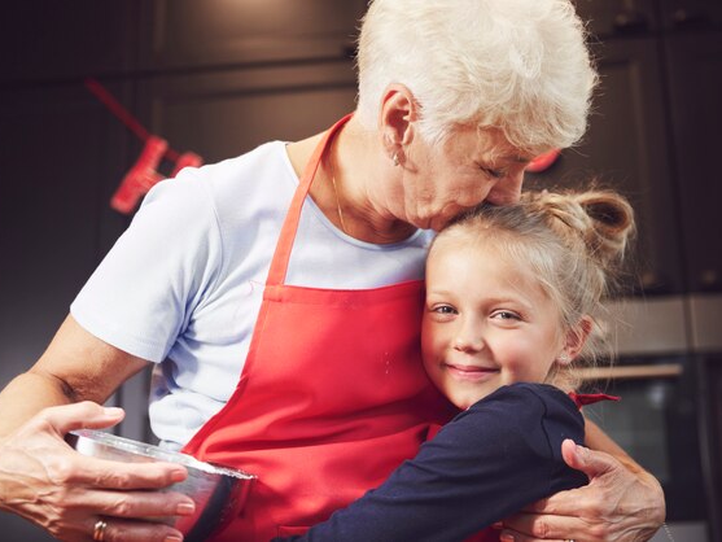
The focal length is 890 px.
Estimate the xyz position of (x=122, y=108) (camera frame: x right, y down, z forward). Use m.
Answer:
(-0.65, -0.44, 2.42)

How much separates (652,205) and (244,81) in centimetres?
112

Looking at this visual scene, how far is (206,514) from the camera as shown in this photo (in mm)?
861

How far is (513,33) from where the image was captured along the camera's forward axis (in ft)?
3.35

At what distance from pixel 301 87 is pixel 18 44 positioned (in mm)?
824

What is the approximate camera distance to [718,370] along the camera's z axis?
83.6 inches

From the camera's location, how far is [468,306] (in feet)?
3.55

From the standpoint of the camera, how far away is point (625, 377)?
2100 mm

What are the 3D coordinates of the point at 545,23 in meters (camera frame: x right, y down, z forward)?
(0.22, -0.29, 1.05)

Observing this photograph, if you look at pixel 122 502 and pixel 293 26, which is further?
pixel 293 26

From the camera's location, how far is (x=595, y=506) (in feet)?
3.17

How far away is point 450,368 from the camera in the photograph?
1085mm

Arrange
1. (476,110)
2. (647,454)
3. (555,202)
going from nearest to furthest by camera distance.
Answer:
(476,110) < (555,202) < (647,454)

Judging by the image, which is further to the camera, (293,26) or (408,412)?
(293,26)

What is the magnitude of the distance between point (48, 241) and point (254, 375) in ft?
5.08

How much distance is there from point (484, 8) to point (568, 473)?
0.54 m

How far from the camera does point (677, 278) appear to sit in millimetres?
2174

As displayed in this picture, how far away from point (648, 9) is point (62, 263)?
1.68 meters

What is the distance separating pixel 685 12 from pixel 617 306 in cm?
83

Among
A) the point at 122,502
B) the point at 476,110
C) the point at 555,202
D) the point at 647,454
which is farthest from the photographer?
the point at 647,454

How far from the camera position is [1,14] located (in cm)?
253

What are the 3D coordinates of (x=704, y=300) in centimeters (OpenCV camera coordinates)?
(83, 7, 213)

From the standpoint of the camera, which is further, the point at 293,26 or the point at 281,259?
the point at 293,26
